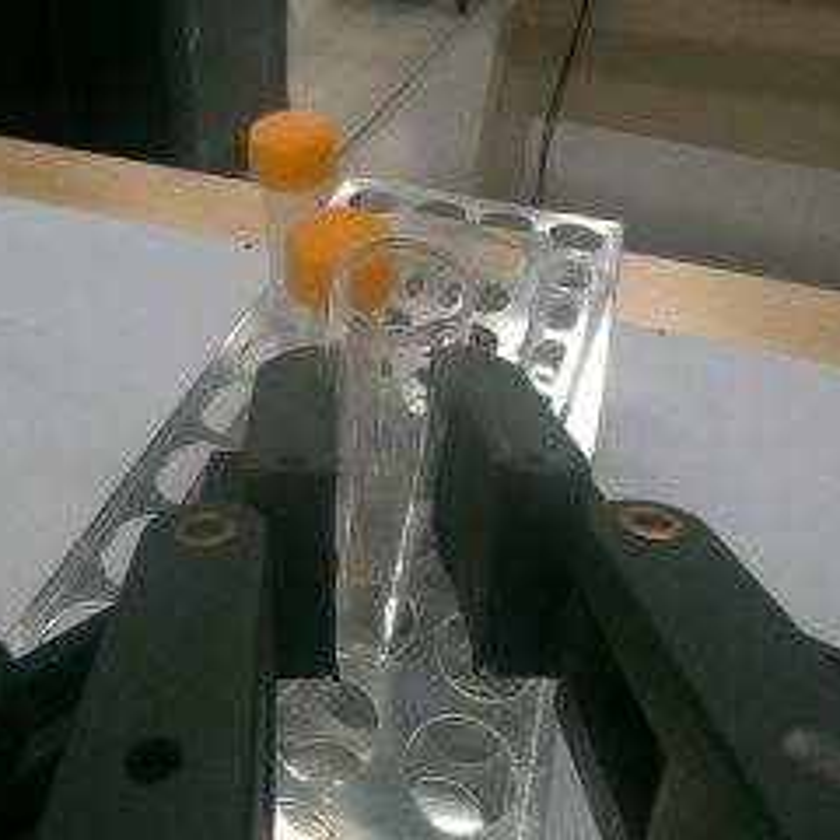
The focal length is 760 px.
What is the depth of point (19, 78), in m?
1.356
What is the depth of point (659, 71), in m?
1.281
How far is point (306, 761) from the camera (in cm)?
12.7
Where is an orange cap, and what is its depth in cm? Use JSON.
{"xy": [288, 138], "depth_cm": 17.9}
